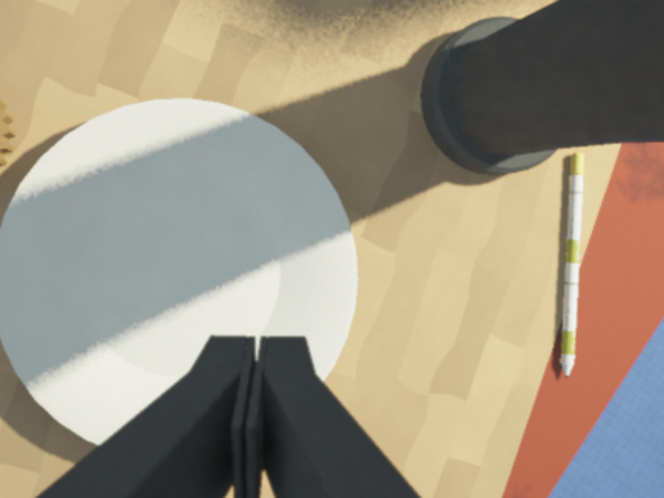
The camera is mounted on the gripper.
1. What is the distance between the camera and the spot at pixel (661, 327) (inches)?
60.8 inches from the camera.
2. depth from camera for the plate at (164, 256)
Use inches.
Approximately 15.2 inches.
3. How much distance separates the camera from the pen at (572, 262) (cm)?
Roughly 44.4 centimeters from the viewpoint.
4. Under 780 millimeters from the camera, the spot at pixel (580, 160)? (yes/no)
yes
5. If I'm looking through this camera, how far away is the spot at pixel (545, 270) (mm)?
About 447 millimeters.
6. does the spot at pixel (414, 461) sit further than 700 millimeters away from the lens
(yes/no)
no
